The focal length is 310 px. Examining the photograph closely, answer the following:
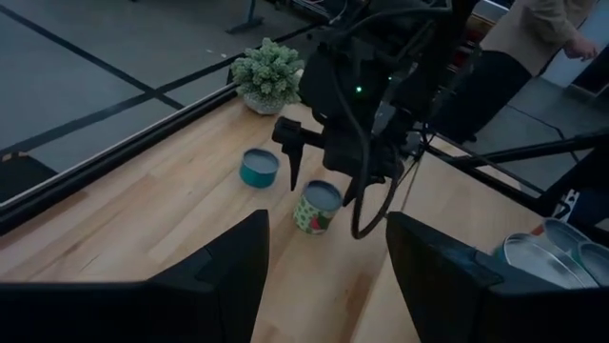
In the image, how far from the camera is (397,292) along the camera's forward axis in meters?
0.265

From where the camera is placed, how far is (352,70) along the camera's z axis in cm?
29.5

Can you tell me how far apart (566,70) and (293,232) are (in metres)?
5.570

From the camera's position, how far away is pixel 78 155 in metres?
1.590

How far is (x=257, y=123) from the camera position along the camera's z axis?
65.7 cm

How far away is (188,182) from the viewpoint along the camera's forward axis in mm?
478

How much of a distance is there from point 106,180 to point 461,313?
48.4 centimetres

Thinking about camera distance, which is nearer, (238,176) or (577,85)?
(238,176)

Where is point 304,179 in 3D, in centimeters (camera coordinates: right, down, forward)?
(-0.3, 0.9, 57.1)

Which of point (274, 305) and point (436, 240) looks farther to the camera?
point (274, 305)

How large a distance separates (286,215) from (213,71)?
8.083ft

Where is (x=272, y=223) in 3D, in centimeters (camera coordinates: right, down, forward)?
(-5.2, 7.4, 47.0)

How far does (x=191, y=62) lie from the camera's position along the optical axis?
8.663 feet

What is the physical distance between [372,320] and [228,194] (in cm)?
31.2

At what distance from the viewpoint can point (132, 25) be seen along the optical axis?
110.64 inches

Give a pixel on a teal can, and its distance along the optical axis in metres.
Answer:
(259,166), 0.514 metres

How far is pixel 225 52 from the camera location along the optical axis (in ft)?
9.755

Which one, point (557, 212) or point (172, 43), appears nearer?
point (557, 212)

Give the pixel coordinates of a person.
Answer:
(538,30)
